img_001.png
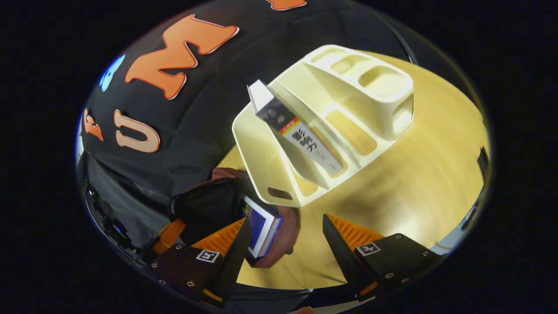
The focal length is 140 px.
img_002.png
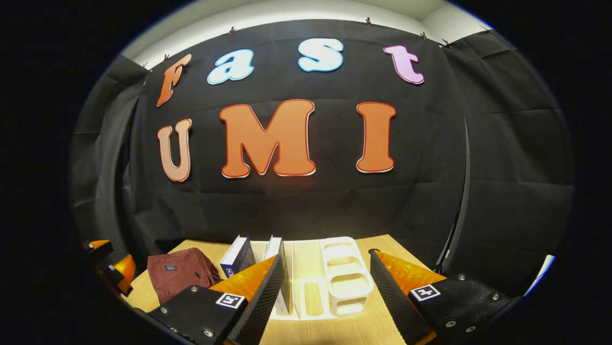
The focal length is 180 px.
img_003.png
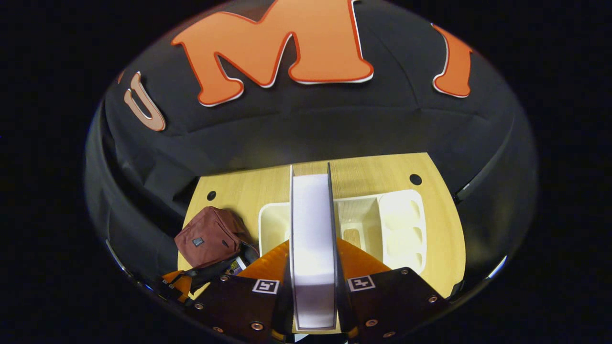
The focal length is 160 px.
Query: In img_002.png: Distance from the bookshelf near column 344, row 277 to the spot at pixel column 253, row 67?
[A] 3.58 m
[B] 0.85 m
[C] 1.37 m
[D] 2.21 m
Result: [B]
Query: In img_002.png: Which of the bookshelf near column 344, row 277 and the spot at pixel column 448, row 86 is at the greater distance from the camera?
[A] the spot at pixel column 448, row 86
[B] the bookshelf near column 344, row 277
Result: [A]
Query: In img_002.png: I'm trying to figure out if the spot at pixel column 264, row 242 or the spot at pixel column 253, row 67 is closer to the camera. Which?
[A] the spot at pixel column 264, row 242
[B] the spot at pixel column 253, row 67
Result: [A]
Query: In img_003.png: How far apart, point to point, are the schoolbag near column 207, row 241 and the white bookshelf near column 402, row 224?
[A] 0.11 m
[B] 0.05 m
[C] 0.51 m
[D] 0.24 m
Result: [C]
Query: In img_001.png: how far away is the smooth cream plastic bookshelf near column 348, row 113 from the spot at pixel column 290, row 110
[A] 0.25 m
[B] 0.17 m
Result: [A]
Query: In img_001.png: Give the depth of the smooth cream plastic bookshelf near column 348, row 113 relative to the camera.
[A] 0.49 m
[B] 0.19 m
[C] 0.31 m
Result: [C]
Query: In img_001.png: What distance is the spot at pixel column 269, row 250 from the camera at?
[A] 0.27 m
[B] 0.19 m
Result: [A]
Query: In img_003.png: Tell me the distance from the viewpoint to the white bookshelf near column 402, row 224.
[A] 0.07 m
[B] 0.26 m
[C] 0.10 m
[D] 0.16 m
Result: [B]
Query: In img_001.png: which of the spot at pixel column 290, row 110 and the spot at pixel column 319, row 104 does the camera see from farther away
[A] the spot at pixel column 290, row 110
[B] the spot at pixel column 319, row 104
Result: [B]
